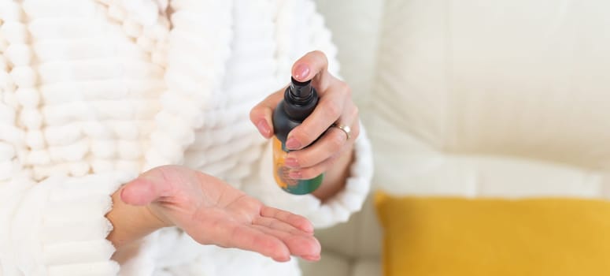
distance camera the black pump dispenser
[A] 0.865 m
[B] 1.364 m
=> A
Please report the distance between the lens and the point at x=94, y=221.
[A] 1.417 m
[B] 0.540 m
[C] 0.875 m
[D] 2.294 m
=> C
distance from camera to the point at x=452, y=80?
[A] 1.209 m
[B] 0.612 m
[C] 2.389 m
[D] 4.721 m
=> A
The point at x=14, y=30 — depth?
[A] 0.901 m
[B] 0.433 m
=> A
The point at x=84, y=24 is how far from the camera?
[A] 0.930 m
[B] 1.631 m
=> A
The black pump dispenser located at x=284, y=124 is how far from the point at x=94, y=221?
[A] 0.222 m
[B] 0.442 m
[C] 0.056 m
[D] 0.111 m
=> A
